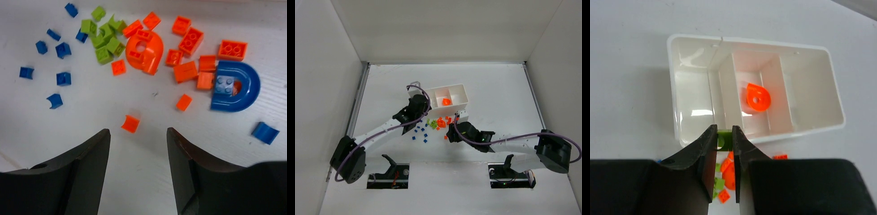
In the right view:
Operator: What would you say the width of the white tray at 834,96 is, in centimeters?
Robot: 14.3
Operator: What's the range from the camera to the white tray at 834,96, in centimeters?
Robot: 29.6
